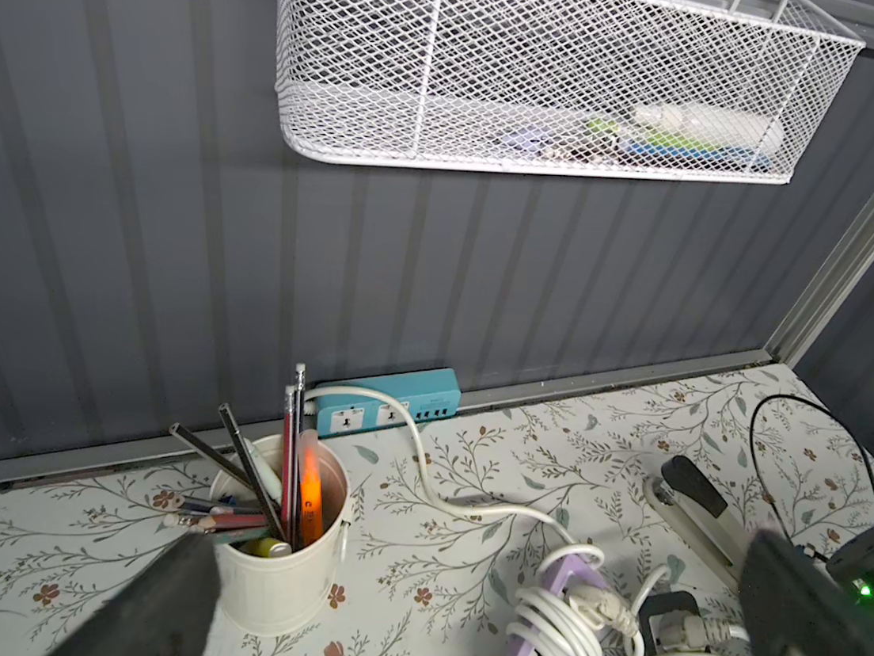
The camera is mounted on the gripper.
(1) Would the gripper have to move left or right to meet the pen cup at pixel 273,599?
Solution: Left, I think.
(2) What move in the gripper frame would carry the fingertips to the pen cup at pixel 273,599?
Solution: Go 14.4 cm to the left, 28.6 cm down and 17.3 cm forward.
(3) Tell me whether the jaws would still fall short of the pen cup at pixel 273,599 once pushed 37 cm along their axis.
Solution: no
